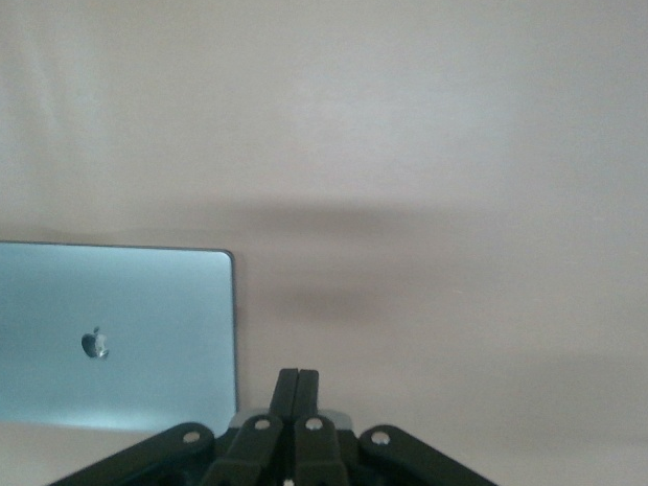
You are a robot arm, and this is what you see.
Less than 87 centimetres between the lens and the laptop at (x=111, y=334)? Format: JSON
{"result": true}

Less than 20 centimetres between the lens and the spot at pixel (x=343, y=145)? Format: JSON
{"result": false}

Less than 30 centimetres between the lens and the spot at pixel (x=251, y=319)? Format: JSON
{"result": false}

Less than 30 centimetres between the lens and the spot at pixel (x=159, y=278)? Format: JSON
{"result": false}

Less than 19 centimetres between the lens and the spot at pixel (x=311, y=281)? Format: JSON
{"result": false}

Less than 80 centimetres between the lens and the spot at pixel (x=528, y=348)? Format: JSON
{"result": true}

